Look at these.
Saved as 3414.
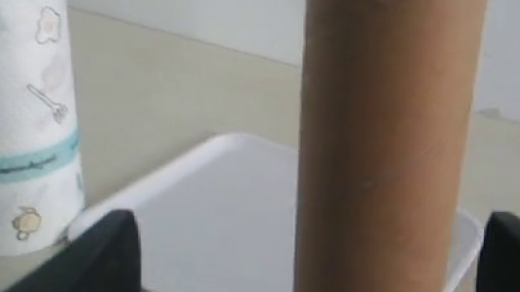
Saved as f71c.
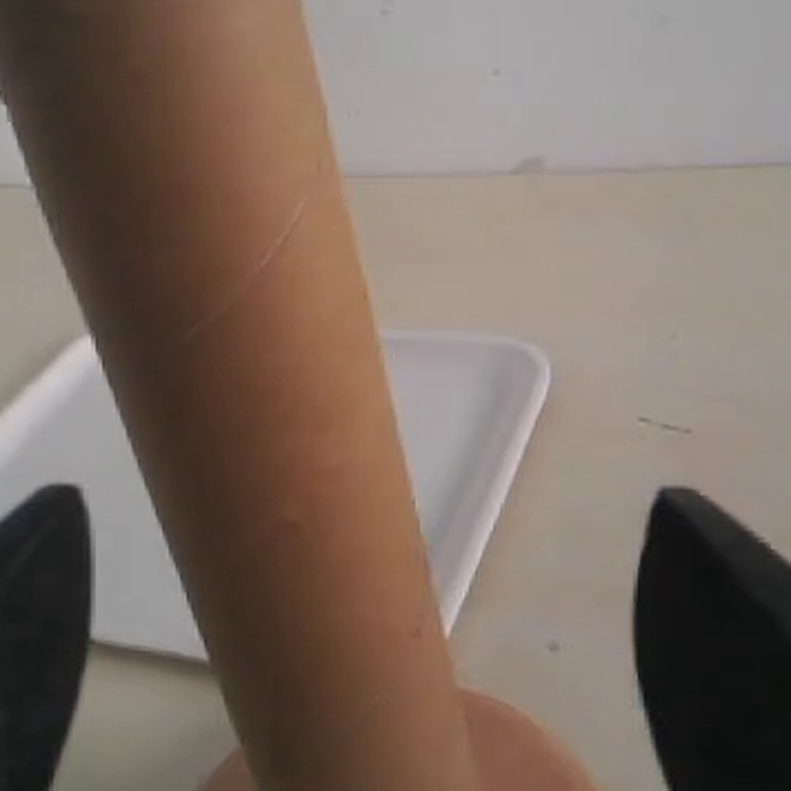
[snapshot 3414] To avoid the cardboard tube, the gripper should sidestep left.
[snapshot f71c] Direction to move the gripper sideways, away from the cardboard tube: right.
